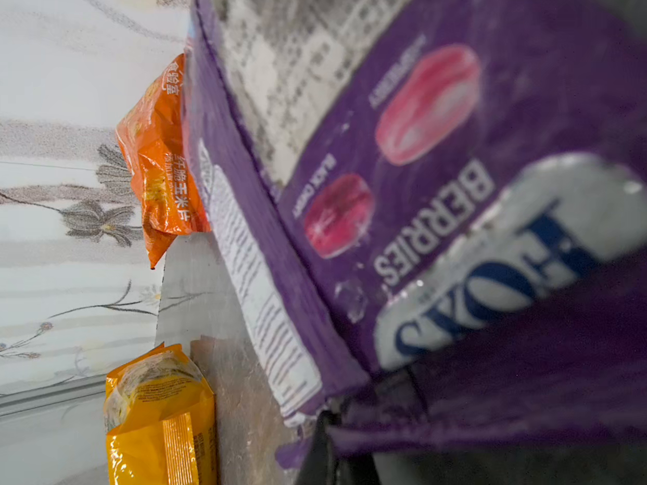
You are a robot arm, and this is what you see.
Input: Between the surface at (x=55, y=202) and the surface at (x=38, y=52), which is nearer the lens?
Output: the surface at (x=38, y=52)
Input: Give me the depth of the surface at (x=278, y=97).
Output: about 2.9 inches
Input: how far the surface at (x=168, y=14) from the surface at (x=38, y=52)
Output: about 4.6 inches
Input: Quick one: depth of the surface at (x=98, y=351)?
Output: about 29.0 inches
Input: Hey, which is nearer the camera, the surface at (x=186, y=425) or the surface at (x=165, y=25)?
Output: the surface at (x=186, y=425)
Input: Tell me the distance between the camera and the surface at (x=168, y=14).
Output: about 12.4 inches
